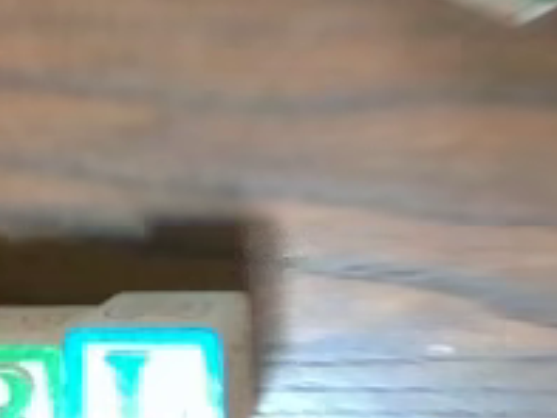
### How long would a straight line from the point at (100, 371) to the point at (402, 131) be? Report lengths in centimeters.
7.7 centimeters.

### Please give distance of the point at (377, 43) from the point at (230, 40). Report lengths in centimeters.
3.1 centimeters.

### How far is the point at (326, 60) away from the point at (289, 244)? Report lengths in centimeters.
4.0 centimeters.

